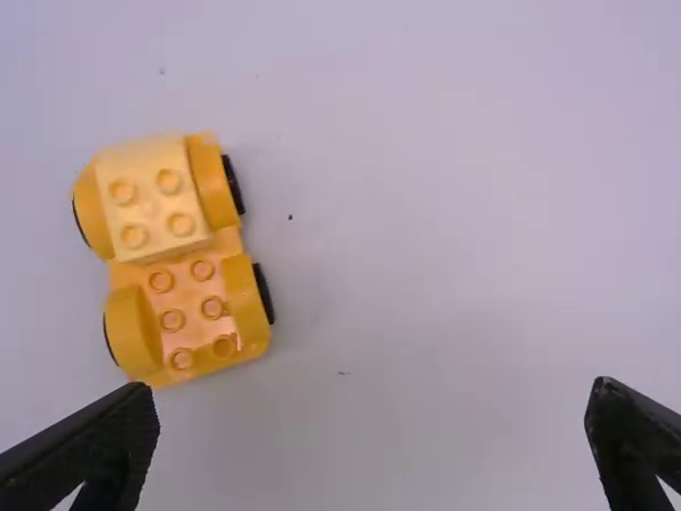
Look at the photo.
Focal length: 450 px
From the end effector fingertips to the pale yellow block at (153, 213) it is 4 in.
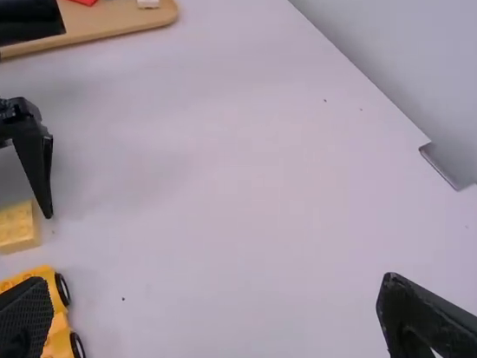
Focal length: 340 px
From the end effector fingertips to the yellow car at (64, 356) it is 8 in.
